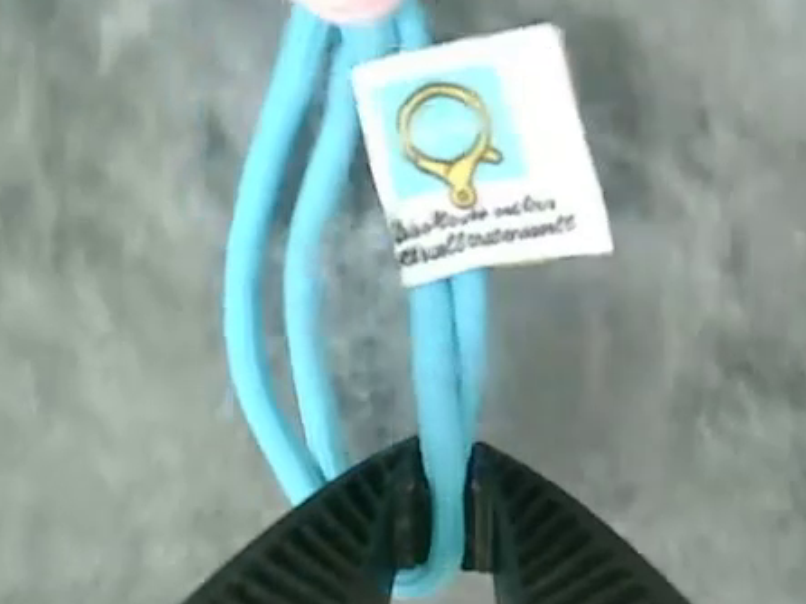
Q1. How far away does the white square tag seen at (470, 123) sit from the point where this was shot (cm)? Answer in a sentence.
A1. Relative to the camera, the white square tag seen at (470, 123) sits at a depth of 10.9 cm.

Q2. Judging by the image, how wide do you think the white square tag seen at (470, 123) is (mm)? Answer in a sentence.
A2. The white square tag seen at (470, 123) is roughly 29 mm across.

